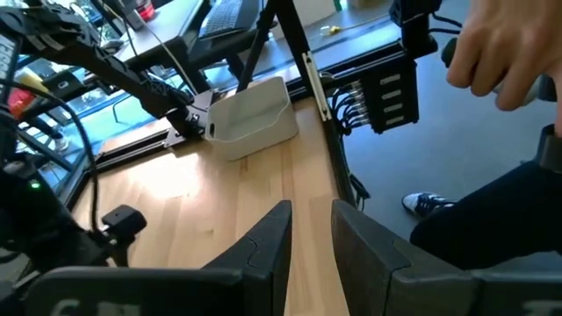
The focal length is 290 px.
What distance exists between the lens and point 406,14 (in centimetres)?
56.9

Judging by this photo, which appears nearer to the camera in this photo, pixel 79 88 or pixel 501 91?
pixel 501 91

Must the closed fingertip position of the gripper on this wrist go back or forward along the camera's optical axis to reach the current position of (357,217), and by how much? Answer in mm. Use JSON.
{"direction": "back", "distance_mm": 21}

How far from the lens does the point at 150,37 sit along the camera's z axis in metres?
1.10

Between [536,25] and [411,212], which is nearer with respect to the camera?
[536,25]

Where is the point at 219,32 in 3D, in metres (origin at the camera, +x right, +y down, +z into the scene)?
(-0.221, -0.447, 0.982)

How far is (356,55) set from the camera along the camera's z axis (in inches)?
27.29

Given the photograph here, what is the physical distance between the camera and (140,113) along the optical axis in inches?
126.79

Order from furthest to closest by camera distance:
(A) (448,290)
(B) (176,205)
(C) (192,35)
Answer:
(C) (192,35)
(B) (176,205)
(A) (448,290)

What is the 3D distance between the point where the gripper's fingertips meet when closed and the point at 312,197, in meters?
0.39

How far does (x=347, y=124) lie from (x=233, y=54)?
506 millimetres

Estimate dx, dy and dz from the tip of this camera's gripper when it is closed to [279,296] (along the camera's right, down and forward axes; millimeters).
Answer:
(-11, 16, -37)

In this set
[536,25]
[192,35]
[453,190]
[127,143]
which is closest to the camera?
[536,25]

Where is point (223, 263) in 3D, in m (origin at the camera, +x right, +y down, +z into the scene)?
(-0.013, 0.022, 0.061)

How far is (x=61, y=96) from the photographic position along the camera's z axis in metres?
1.92

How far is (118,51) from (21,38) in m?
0.89

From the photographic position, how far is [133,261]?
1.834 feet

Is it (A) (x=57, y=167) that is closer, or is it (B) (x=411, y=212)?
(B) (x=411, y=212)

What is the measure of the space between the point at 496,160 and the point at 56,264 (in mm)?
1613

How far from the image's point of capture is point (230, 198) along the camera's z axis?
57.1cm

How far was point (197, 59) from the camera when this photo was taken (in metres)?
1.02

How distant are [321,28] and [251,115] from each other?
267.3 cm

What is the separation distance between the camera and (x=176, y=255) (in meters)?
0.53

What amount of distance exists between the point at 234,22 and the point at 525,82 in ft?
3.07

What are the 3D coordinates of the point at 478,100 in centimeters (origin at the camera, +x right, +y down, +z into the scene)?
(110.1, -34.2, 159.5)

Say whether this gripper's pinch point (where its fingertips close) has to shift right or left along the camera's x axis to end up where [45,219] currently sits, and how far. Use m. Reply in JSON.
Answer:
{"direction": "left", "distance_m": 0.275}

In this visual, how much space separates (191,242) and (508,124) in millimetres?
1621
